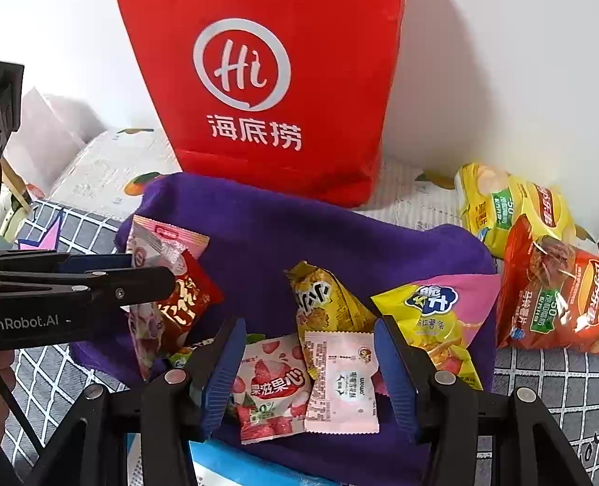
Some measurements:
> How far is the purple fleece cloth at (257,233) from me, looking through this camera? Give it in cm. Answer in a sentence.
The distance from the camera to the purple fleece cloth at (257,233) is 27.8 cm.
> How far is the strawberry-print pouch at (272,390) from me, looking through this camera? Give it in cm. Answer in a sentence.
The distance from the camera to the strawberry-print pouch at (272,390) is 18.2 cm.
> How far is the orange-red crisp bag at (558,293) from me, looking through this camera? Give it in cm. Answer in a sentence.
The distance from the camera to the orange-red crisp bag at (558,293) is 17.9 cm.
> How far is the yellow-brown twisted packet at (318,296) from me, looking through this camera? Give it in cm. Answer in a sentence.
The distance from the camera to the yellow-brown twisted packet at (318,296) is 19.0 cm.
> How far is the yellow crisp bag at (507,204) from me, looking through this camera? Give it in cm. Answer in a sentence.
The distance from the camera to the yellow crisp bag at (507,204) is 23.5 cm.
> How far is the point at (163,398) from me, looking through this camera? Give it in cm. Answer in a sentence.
The distance from the camera to the point at (163,398) is 6.2 cm.
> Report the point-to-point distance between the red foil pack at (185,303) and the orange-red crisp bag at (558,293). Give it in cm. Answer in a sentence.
Going straight from the red foil pack at (185,303) to the orange-red crisp bag at (558,293) covers 32.3 cm.
